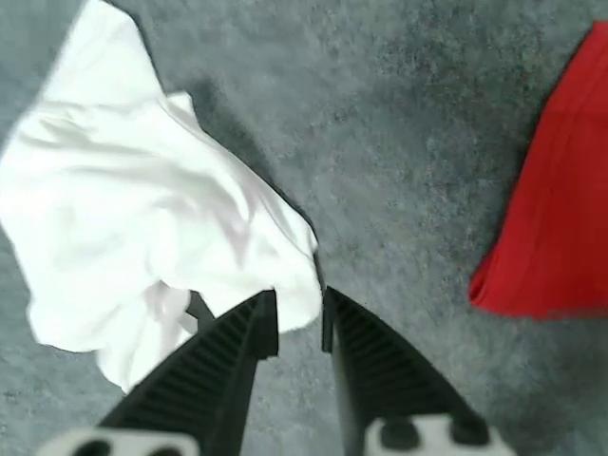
Measured from the camera, the white shirt at (143,218) is 8.5 inches away.
The depth of the point at (192,110) is 9.7 inches.
Comparing the point at (37,395) with the point at (598,135), the object at greater depth is the point at (37,395).
The point at (87,332) lies at roughly 9.3 inches from the camera.
The depth of the point at (479,319) is 10.1 inches.
The estimated depth of the point at (53,298) from the camera is 9.2 inches.
Looking through the camera, the point at (84,256) is about 8.9 inches away.
